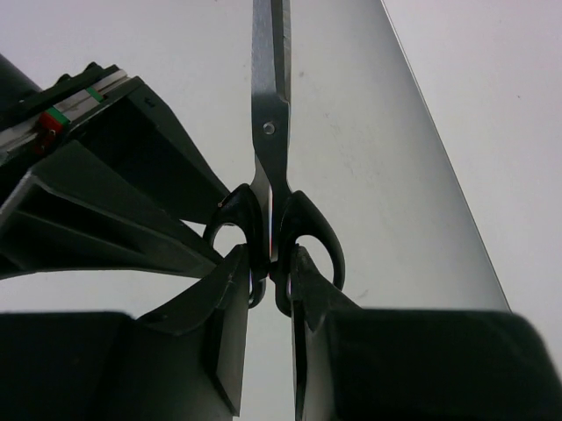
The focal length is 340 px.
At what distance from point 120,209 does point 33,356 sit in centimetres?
10.0

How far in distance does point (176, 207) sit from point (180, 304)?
106 mm

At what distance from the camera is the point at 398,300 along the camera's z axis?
62.1 centimetres

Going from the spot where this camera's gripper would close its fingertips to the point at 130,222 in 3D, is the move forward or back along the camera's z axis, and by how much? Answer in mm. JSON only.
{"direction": "back", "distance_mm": 24}

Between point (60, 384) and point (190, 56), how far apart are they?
2.000 ft

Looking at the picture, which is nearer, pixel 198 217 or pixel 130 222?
pixel 130 222

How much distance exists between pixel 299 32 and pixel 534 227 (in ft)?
1.412

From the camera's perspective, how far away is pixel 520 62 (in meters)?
0.286

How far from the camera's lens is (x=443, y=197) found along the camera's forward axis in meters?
0.579

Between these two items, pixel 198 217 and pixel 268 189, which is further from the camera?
pixel 198 217

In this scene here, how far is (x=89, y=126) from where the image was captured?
0.476ft

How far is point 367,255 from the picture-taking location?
1.994 feet

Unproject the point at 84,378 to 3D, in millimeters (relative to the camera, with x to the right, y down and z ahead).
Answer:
(-18, 15, 31)

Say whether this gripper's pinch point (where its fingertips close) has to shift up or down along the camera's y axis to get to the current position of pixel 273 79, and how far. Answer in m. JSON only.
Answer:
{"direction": "up", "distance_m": 0.062}

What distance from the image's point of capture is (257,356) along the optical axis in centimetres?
63.9

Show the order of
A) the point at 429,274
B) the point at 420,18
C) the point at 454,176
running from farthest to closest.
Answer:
1. the point at 429,274
2. the point at 454,176
3. the point at 420,18

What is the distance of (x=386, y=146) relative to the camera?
570 mm

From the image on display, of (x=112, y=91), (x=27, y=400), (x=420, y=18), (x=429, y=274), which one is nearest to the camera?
(x=27, y=400)

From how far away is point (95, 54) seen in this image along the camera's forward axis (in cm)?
56.1

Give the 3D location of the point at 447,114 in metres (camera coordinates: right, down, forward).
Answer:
(0.212, -0.131, 0.440)

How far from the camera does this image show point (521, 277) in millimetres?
447

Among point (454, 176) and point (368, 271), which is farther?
point (368, 271)

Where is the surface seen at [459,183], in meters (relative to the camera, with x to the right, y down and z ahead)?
(0.257, -0.046, 0.496)

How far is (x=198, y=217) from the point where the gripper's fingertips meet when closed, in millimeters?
54

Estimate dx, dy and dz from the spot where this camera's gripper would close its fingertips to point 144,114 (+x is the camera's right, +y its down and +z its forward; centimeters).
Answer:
(-5.7, -6.2, 0.6)

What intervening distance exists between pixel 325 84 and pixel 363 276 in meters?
0.337

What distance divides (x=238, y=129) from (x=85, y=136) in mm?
441
